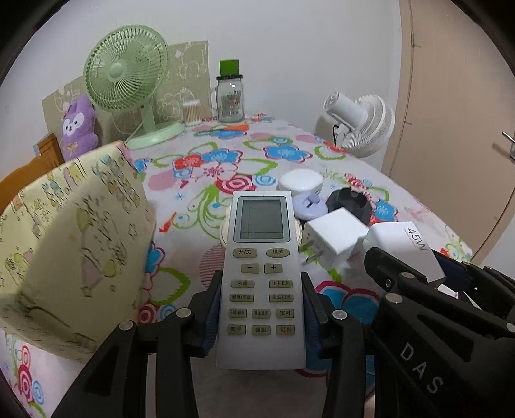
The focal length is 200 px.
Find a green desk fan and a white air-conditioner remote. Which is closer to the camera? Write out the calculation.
Green desk fan: at (115, 87), depth ≈ 25.7 cm
White air-conditioner remote: at (261, 315), depth ≈ 9.2 cm
Comparison: 9.2 < 25.7
Answer: white air-conditioner remote
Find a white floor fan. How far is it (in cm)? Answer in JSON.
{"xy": [367, 121], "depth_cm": 58.9}
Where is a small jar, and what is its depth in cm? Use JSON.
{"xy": [229, 89], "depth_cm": 43.5}
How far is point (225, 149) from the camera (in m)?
0.340
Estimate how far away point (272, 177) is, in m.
0.259
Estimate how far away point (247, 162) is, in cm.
29.6
